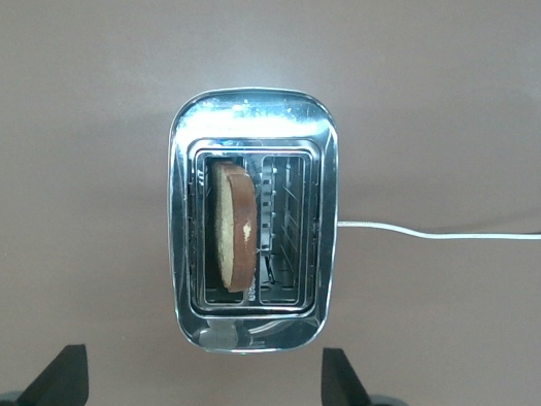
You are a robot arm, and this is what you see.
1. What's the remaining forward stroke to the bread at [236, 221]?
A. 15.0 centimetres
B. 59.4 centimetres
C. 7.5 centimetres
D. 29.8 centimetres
A
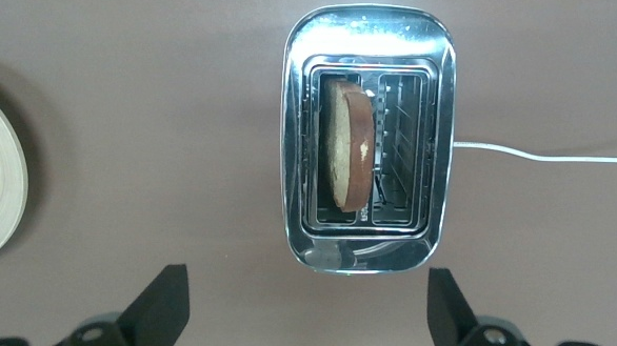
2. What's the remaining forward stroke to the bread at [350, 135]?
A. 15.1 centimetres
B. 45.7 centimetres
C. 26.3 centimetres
A
